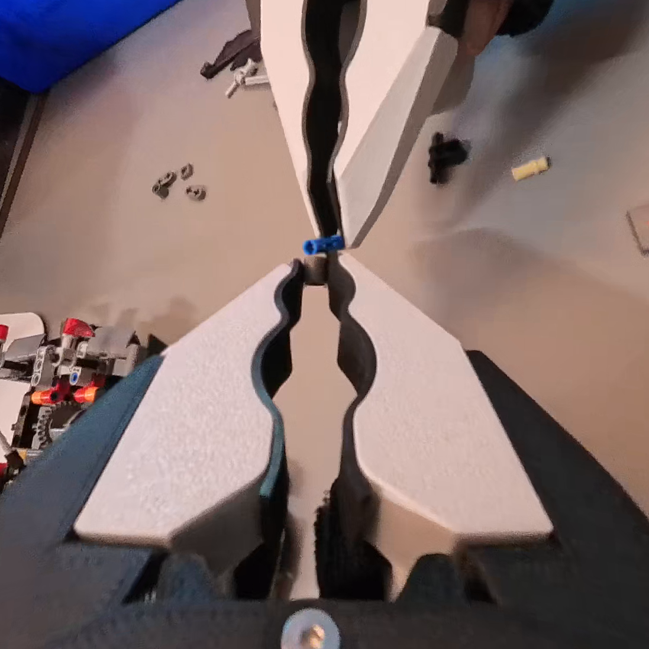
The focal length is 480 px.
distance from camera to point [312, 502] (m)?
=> It's 0.195 meters away.
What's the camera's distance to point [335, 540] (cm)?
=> That's 17.7 centimeters.
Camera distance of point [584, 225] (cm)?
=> Estimated at 17.2 centimeters.
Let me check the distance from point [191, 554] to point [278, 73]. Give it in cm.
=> It's about 13.4 centimeters.
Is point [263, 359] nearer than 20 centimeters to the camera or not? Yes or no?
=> yes
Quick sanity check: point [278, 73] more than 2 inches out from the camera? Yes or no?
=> yes
